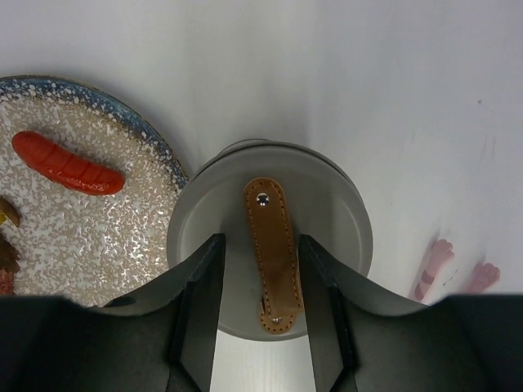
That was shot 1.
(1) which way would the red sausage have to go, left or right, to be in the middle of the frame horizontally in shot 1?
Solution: right
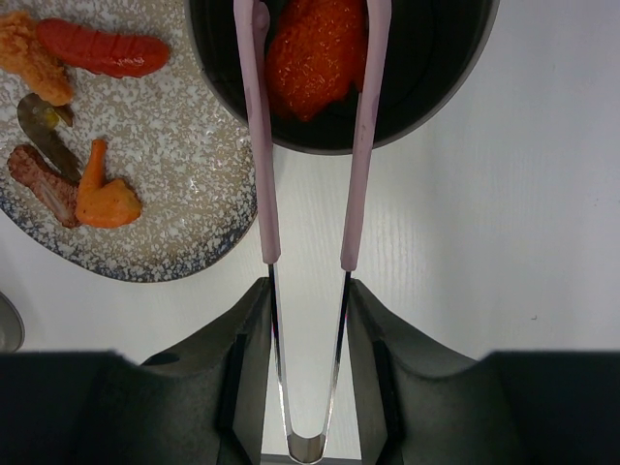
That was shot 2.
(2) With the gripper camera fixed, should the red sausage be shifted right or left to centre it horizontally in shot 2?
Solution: right
